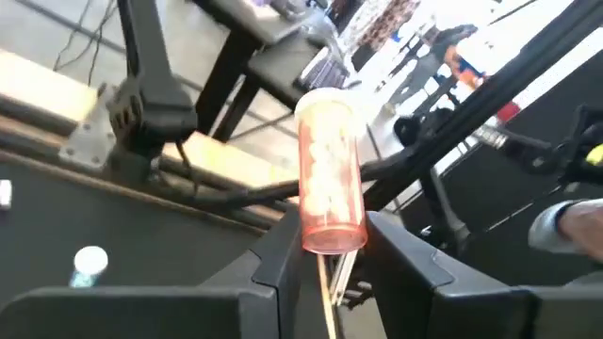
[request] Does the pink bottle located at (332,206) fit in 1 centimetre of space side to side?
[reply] no
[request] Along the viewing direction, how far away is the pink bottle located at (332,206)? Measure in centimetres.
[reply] About 10 centimetres from the camera.
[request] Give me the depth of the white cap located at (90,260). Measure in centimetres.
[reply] 30 centimetres or so.
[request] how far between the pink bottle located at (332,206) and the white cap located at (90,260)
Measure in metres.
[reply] roughly 0.31 metres
